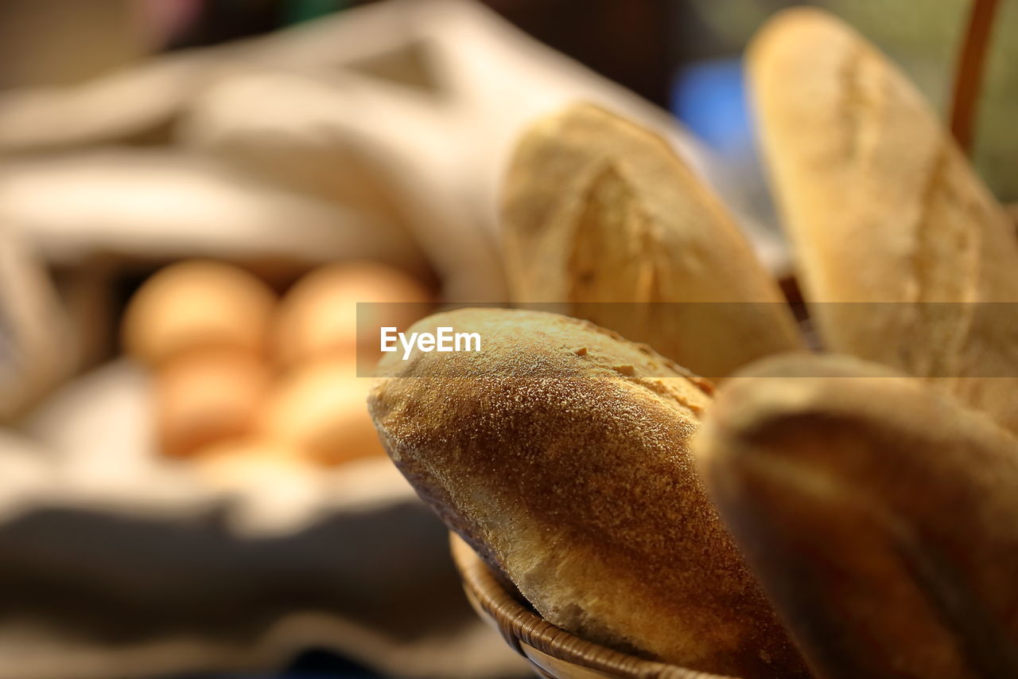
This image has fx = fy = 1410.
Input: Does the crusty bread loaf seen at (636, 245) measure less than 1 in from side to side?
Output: no
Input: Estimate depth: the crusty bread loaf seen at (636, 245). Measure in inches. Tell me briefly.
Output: The depth is 18.3 in.
